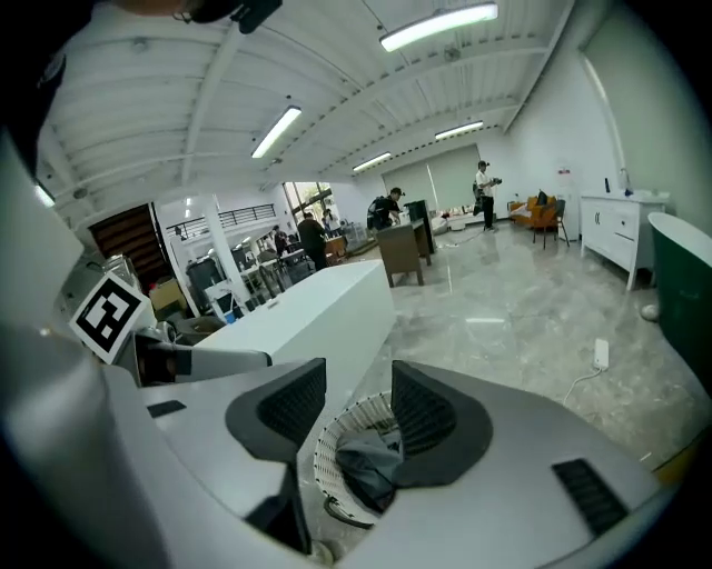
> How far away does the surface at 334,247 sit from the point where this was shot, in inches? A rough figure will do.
Maybe 191 in.
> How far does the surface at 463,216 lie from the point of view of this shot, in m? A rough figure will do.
4.57 m.
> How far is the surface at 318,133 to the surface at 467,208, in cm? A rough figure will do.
About 470 cm apart.
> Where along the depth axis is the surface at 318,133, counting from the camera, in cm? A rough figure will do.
About 240 cm from the camera.
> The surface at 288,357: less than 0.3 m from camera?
No.
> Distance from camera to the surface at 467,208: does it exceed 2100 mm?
Yes.
